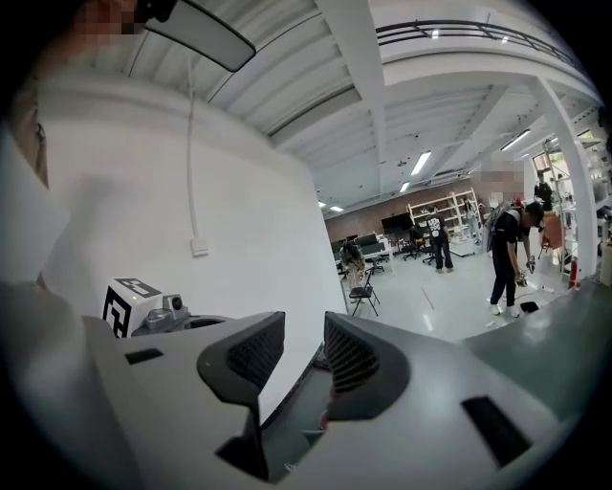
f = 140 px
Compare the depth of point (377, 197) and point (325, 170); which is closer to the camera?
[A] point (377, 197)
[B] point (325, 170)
[B] point (325, 170)
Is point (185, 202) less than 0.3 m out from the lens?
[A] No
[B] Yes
[A] No
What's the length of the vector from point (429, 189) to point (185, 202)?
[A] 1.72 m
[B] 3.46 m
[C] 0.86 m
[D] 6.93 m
[D] 6.93 m
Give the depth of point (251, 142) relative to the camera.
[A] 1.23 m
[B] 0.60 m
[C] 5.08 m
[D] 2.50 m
[A] 1.23 m
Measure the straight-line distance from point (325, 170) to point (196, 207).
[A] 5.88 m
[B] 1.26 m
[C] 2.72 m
[C] 2.72 m
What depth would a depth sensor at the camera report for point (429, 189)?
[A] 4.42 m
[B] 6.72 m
[A] 4.42 m
